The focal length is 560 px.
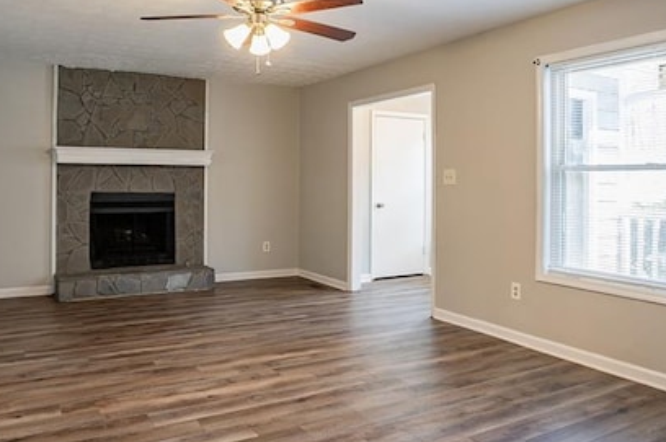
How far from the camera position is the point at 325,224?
6.84m

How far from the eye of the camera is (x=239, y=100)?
268 inches

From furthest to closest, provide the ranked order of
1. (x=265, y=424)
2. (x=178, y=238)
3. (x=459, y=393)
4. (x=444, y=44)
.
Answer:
1. (x=178, y=238)
2. (x=444, y=44)
3. (x=459, y=393)
4. (x=265, y=424)

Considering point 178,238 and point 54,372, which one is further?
point 178,238

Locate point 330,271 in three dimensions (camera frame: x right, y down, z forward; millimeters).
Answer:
(-43, 599, 6779)

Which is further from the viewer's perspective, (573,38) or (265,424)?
(573,38)

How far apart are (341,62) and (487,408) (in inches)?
147

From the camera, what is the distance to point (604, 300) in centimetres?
388

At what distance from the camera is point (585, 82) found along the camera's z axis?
3999mm

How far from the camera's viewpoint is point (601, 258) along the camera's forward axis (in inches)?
157

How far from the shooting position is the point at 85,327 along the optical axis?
15.0 feet

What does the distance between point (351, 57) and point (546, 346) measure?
3104 millimetres

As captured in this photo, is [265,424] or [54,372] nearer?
[265,424]

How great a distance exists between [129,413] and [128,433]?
0.24 metres

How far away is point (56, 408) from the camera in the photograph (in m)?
2.94

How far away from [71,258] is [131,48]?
7.93 ft

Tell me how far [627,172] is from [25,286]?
18.3 ft

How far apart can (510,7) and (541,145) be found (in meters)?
1.01

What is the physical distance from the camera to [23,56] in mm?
5240

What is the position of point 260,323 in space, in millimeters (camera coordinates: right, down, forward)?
(-634, 881, 4848)

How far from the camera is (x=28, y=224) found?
5687 millimetres

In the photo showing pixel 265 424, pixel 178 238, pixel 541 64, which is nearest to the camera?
pixel 265 424

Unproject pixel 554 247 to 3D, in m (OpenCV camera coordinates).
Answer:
(1.60, 0.18, 4.25)
